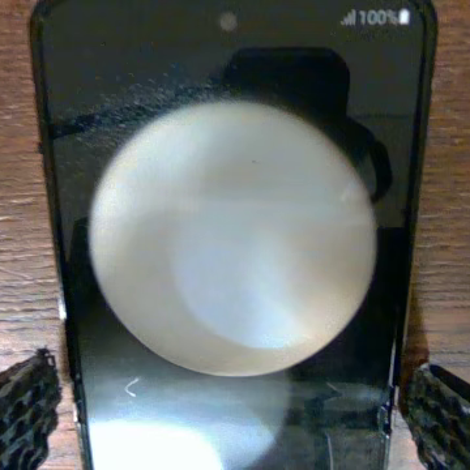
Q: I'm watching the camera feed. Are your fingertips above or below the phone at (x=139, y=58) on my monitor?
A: below
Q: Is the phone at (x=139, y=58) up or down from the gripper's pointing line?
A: up
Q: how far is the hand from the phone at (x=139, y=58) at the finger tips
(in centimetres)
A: 7.2 cm
